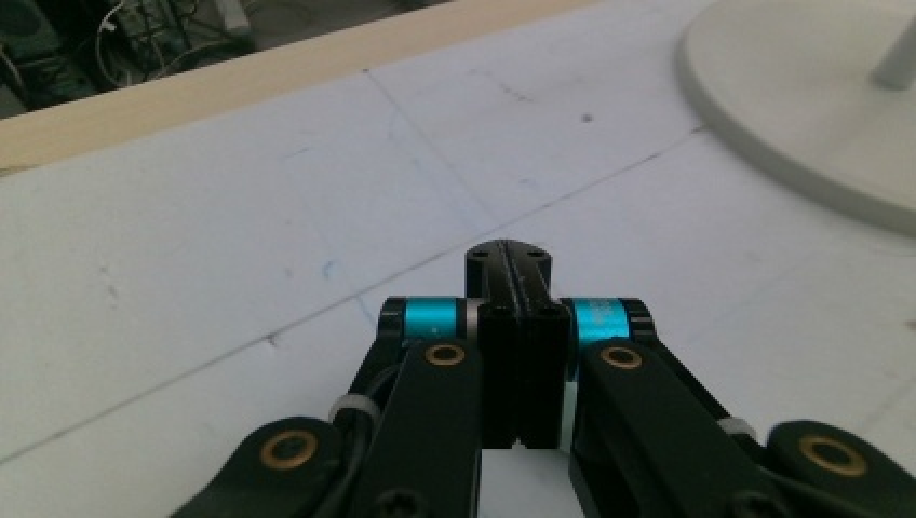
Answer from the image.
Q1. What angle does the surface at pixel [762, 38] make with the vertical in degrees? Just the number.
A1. 89

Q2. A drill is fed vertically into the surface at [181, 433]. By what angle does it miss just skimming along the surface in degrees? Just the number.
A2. 90

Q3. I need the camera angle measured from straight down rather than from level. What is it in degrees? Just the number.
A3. 36

